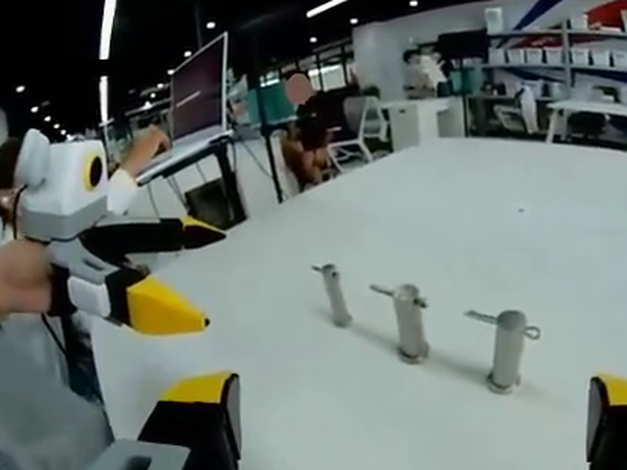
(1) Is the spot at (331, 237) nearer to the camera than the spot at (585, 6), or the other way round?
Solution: spot at (331, 237)
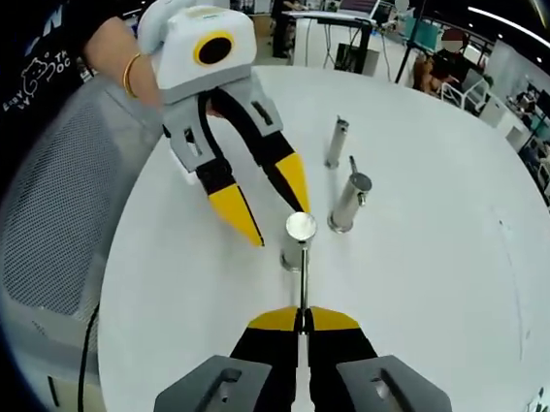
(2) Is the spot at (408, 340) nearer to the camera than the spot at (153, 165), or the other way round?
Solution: spot at (408, 340)
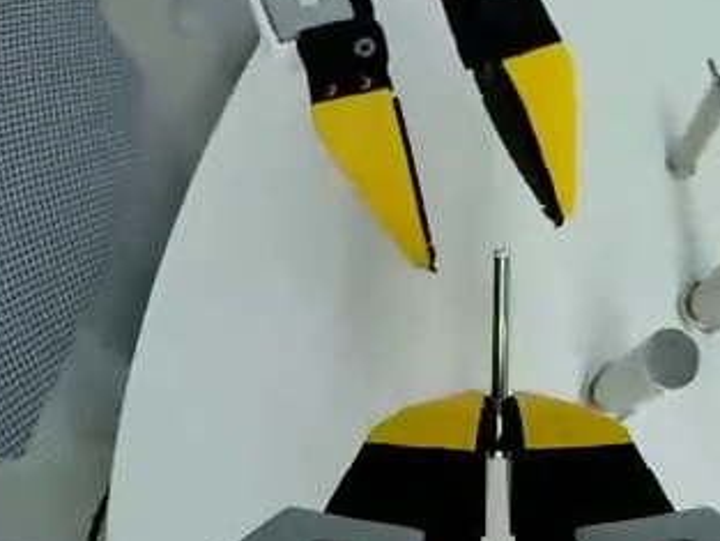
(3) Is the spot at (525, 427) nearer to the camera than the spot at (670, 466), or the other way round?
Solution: spot at (525, 427)
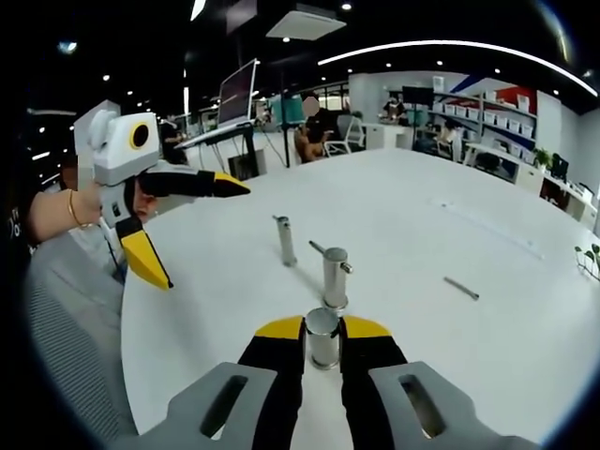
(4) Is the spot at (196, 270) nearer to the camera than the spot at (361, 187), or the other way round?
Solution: spot at (196, 270)
